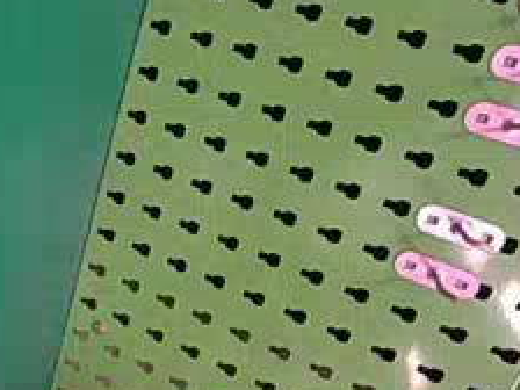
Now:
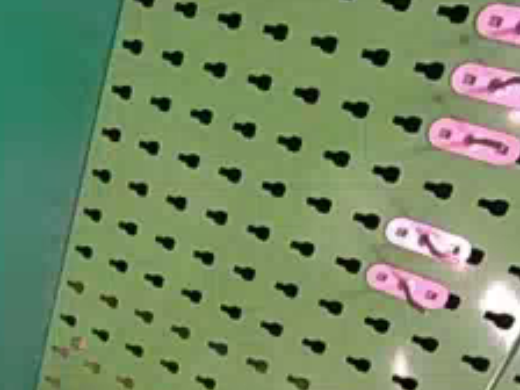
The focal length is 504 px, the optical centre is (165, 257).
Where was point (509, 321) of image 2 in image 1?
out of view
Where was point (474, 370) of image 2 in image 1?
[504, 362]
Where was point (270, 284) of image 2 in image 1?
[295, 270]
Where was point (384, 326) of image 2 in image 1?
[411, 315]
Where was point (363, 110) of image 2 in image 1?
[397, 93]
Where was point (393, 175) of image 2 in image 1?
[426, 161]
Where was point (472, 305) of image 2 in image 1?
[503, 295]
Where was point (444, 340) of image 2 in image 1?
[473, 330]
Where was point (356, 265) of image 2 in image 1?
[384, 253]
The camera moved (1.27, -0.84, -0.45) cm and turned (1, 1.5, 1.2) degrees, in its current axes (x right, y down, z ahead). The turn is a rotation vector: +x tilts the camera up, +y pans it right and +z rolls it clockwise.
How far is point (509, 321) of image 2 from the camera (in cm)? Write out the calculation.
Match in image 1: out of view, so can't triangulate
Depth ~ 51.7 cm
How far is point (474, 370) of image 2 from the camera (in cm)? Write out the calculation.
Match in image 1: (504, 362)
Lens distortion: small
Corrected for the turn = (504, 362) rotated by (-1, -1.5, -1.2) degrees = (489, 362)
Shift in x = 489 - 474 = 15 px
Pixels from centre = 489 - 165 = 324 px
Depth = (focal length * move right - pixels from centre * move ahead) / shift = (504 * 1.27 - 324 * (-0.45)) / 15 = (640.08 - (-145.8)) / 15 = 785.88 / 15 = 52.4 cm
